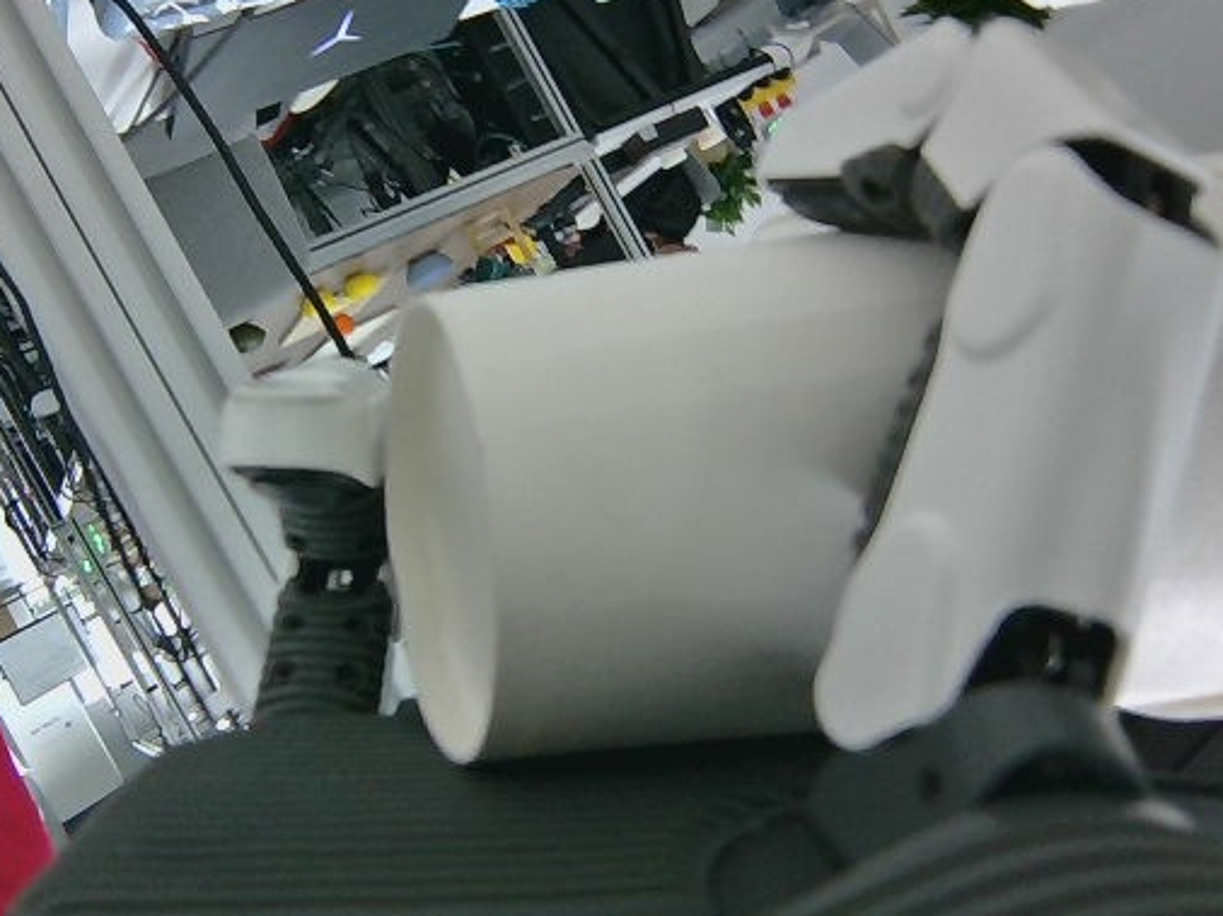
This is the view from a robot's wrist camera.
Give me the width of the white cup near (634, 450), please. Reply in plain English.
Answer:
The width across the white cup near (634, 450) works out to 50 millimetres.
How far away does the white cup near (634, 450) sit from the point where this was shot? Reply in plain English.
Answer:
The distance from the camera to the white cup near (634, 450) is 100 millimetres.
